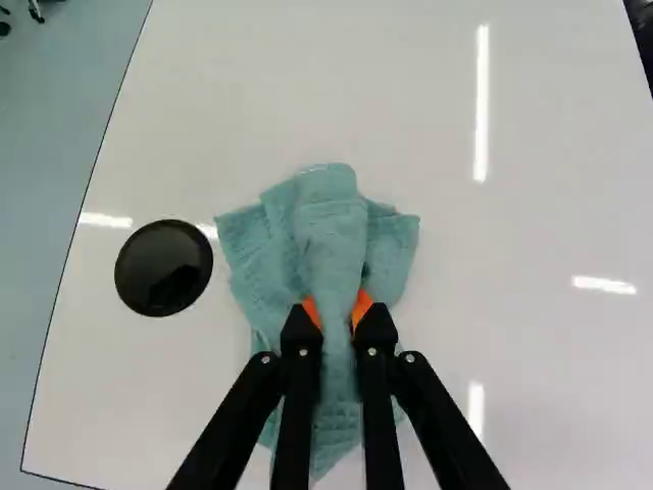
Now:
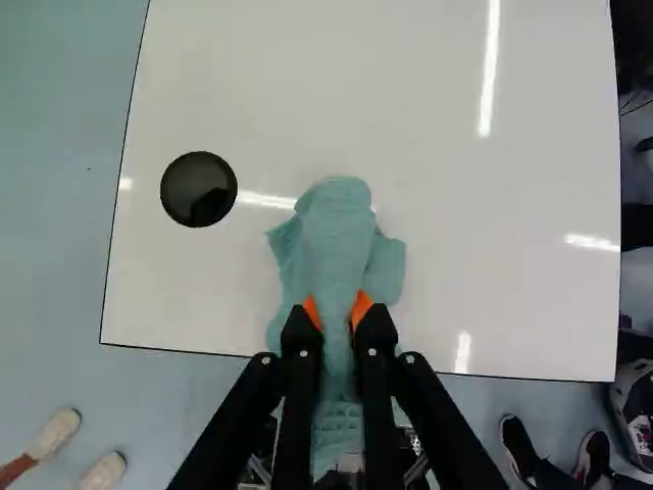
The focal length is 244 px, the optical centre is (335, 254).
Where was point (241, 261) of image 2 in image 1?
[209, 365]
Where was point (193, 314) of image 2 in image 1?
[139, 440]
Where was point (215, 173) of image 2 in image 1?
[184, 247]
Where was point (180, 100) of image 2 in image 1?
[151, 161]
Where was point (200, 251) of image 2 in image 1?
[156, 350]
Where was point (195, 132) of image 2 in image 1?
[165, 198]
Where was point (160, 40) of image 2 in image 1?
[136, 96]
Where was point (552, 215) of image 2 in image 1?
[607, 298]
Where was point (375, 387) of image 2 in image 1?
on the gripper
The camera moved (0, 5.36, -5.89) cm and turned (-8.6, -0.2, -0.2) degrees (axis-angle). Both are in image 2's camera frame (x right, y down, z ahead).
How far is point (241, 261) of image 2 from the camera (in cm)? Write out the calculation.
Same point in image 1: (209, 365)
Lens distortion: small
With the camera's turn undone = (209, 365) rotated by (8.6, 0.2, 0.2) degrees = (216, 323)
Disparity in y = 323 - 261 = 62 px
Pixels from centre = 323 - 254 = 69 px
Depth = (focal length * move down - pixels from centre * move ahead) / disparity = (244 * 5.36 - 69 * (-5.89)) / 62 = (1307.84 - (-406.41)) / 62 = 1714.25 / 62 = 27.6 cm
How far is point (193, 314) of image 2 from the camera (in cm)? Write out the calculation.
Same point in image 1: (139, 440)
Lens distortion: too large to triangulate
Depth ~ 27.4 cm
